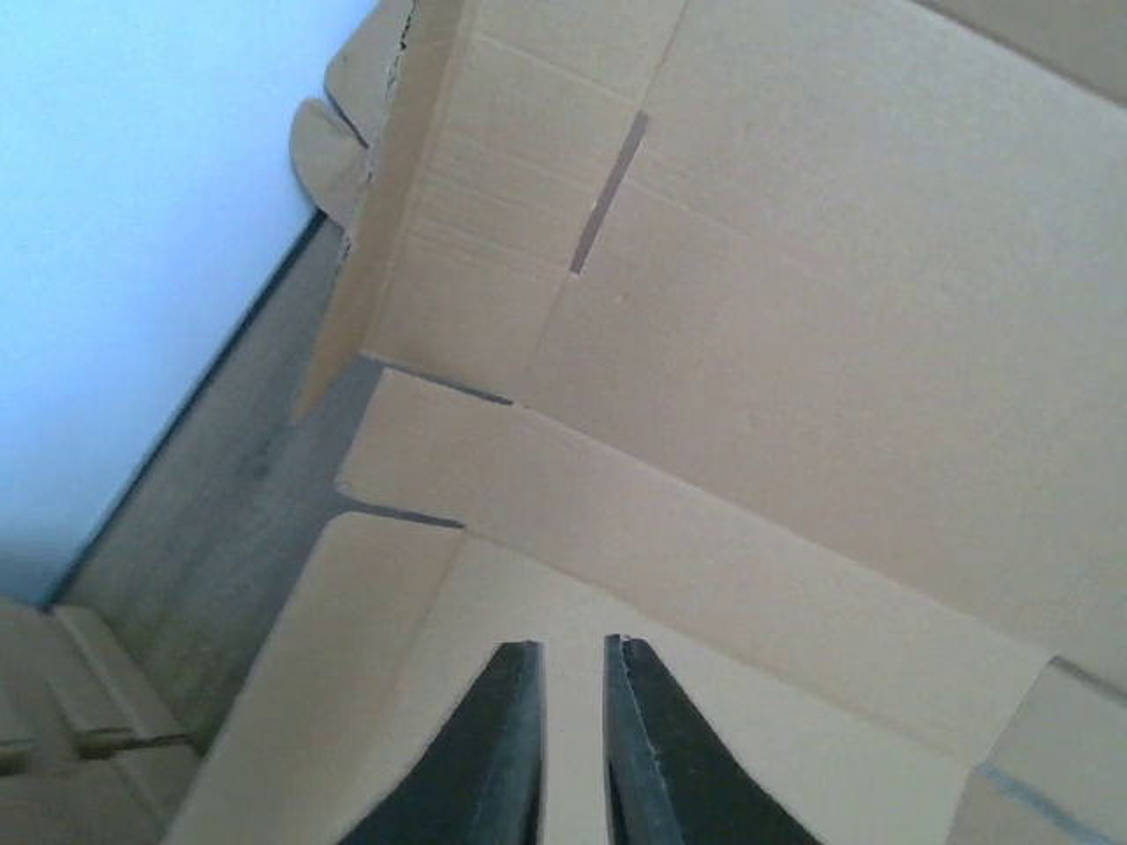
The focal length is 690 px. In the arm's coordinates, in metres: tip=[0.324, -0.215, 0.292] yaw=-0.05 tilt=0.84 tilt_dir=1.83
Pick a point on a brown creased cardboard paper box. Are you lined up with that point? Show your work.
Brown creased cardboard paper box: pixel (780, 259)
Going straight down, the gripper lands at: (759, 680)
Offset right in the image ~ 0.035 m
Offset up in the image ~ 0.140 m
Image right, in the arm's axes = (cos(yaw), sin(yaw)) = (cos(-0.05), sin(-0.05)) = (0.999, -0.050)
Image up, in the arm's axes = (-sin(yaw), cos(yaw)) = (0.050, 0.999)
Move = offset right * image right + offset up * image up = 0.035 * (0.999, -0.050) + 0.140 * (0.050, 0.999) = (0.042, 0.138) m
Goal = tip + move = (0.324, -0.215) + (0.042, 0.138) = (0.366, -0.077) m
Distance to move = sqrt(0.042**2 + 0.138**2) = 0.144 m
Lined up (within 0.02 m)? 0.144 >= 0.02, so no
